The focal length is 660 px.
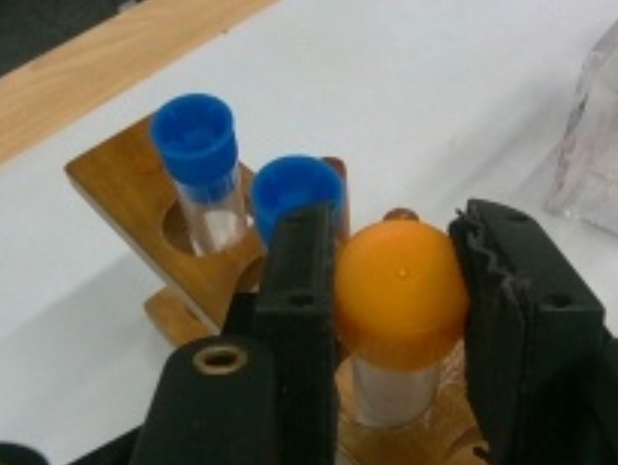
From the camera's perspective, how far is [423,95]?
1.023ft

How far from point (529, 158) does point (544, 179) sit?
1.4cm

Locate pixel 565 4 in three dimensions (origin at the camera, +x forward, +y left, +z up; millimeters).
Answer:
(345, -137, 122)

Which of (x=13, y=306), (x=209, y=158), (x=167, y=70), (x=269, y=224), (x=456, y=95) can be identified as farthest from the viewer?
(x=167, y=70)

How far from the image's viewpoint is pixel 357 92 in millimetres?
318

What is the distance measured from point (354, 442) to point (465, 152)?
0.625ft

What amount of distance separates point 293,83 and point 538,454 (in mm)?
279

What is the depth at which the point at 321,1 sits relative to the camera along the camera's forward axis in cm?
37.1

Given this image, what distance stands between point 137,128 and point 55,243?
0.374 ft

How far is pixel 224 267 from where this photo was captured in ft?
0.50

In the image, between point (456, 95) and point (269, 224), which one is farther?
point (456, 95)

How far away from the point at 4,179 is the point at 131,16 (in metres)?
0.16

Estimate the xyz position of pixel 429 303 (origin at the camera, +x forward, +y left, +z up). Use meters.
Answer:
(0.086, -0.016, -0.009)

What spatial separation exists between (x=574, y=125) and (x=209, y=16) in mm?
262

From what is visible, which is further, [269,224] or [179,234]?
[179,234]

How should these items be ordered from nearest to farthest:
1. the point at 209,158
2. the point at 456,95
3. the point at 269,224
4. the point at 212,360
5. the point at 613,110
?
the point at 212,360
the point at 269,224
the point at 209,158
the point at 613,110
the point at 456,95

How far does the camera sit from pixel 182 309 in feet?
0.76

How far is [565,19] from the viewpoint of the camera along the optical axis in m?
0.34

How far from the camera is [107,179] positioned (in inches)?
6.94

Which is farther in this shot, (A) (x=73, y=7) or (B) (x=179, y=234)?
(A) (x=73, y=7)

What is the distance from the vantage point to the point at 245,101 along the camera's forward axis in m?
0.32

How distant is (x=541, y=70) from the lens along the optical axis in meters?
0.31

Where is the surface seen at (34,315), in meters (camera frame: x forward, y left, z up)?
(0.258, 0.106, -0.032)
